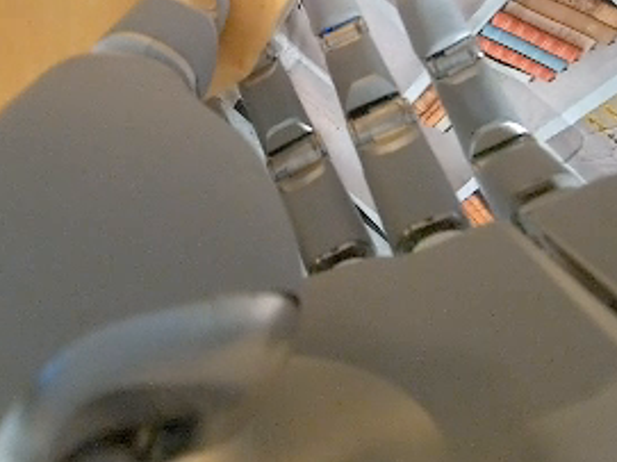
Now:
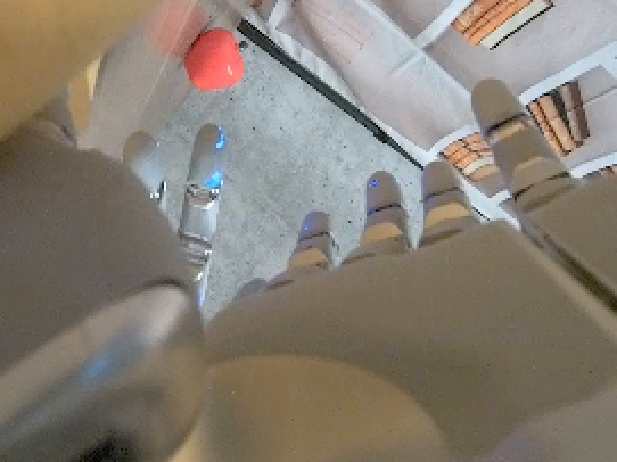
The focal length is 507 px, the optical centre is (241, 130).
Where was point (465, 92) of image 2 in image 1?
hidden
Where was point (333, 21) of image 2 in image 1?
[314, 103]
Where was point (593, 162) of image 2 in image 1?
hidden
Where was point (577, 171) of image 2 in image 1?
hidden
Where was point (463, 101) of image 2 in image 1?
hidden
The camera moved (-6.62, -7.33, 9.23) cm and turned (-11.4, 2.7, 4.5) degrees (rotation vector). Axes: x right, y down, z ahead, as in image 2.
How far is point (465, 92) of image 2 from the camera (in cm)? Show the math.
In image 1: hidden, so can't triangulate
Depth ≈ 75.1 cm
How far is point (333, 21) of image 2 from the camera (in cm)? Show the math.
In image 1: (314, 103)
Lens distortion: small, but non-square pixels can throw off triangulation
Depth ≈ 79.4 cm
